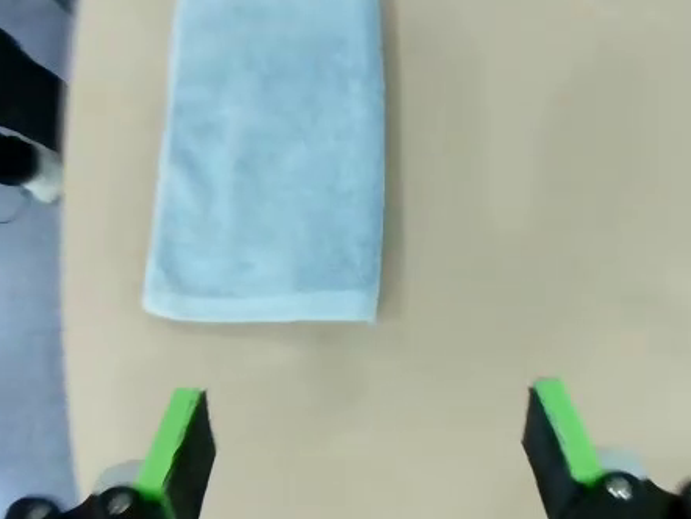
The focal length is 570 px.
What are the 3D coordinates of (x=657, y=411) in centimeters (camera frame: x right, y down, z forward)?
(21.3, 10.7, 34.1)

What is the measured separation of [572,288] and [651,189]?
0.09 meters

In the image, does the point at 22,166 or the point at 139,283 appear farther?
the point at 22,166

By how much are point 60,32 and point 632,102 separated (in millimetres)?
1781

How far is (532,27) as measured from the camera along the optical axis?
0.38 meters

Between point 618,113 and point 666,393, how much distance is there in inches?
7.88

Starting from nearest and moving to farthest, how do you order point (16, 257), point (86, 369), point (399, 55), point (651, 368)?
point (651, 368), point (399, 55), point (86, 369), point (16, 257)

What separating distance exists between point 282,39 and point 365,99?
0.09 metres

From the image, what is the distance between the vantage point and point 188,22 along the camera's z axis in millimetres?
438

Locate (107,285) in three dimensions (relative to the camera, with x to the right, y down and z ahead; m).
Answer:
(-0.192, 0.022, 0.432)

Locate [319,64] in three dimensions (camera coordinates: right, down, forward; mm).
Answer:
(-20, -145, 408)

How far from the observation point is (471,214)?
1.246 ft

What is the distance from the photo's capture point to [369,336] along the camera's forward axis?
387 mm

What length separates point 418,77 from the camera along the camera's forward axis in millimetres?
396

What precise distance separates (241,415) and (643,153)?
0.34 metres

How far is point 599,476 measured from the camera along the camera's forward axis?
9.9 centimetres

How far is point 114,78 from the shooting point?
0.45 m

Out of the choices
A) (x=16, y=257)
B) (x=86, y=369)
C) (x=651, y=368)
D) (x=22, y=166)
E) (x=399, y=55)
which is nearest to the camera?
(x=651, y=368)

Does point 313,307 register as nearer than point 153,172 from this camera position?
Yes

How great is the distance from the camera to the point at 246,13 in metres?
0.43

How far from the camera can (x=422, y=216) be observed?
0.39 meters

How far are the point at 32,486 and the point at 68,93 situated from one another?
1.47 meters
